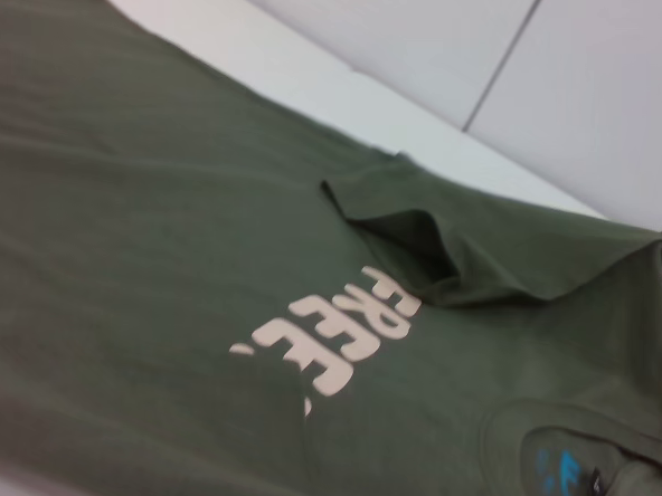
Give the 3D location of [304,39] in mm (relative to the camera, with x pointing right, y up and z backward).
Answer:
(-39, 310, -1020)

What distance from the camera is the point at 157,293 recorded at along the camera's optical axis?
1.160 ft

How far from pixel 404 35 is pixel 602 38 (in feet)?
0.85

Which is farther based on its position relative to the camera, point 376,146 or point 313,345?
point 376,146

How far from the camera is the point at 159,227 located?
0.41 metres

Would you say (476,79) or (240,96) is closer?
(240,96)

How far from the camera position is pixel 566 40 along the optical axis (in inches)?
33.71

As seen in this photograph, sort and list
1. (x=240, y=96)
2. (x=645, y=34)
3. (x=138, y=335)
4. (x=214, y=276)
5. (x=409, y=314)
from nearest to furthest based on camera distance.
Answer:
1. (x=138, y=335)
2. (x=214, y=276)
3. (x=409, y=314)
4. (x=240, y=96)
5. (x=645, y=34)

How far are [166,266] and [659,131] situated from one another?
2.234 ft

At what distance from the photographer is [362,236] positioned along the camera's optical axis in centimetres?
51.1

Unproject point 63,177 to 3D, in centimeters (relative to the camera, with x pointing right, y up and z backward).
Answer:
(-15.9, 4.2, -40.6)

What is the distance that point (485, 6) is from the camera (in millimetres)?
895

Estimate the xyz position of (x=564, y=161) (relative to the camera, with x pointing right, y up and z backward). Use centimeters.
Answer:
(30.2, 11.2, -89.0)

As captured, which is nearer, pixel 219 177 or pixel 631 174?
pixel 219 177

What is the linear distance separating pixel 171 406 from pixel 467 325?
0.24m

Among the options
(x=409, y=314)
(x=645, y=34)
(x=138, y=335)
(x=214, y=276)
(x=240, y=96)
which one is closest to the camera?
(x=138, y=335)

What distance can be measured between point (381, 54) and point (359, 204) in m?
0.50

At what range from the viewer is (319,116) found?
0.72 m

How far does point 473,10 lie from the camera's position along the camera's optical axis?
0.90 metres

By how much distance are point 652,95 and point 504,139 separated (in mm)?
182

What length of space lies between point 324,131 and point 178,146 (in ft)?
0.64

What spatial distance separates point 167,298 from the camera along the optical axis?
1.159ft

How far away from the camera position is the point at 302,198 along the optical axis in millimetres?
522
